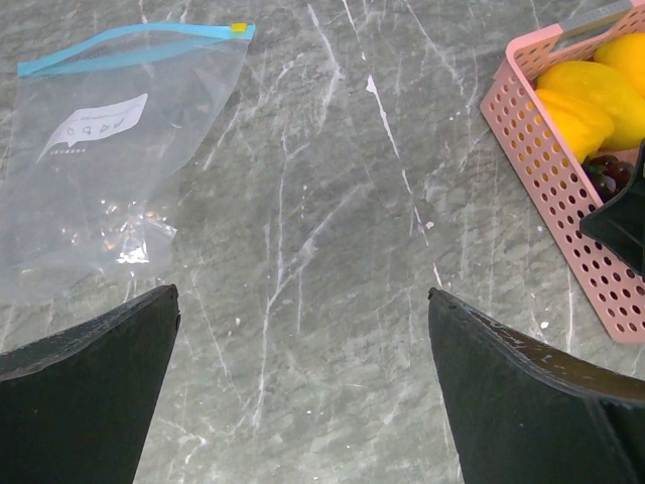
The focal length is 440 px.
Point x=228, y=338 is 0 cm above the table.
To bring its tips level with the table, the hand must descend 26 cm.
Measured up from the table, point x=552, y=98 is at 6 cm.
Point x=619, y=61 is 5 cm above the table.
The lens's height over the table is 41 cm.
